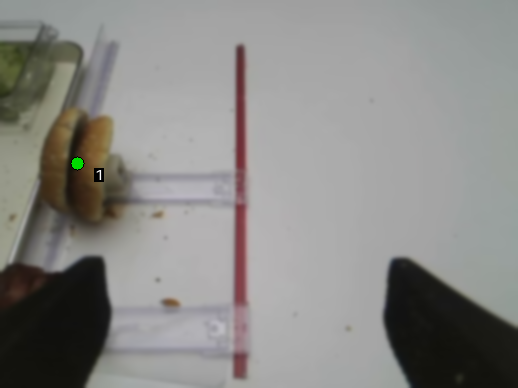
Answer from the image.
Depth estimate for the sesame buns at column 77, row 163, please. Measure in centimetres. 33.0 centimetres
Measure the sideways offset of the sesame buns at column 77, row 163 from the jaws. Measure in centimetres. left: 13.2 centimetres
